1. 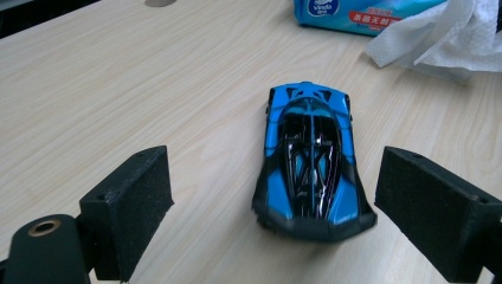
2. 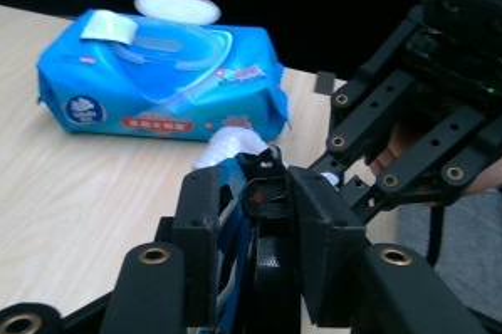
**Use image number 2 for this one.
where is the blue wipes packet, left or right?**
left

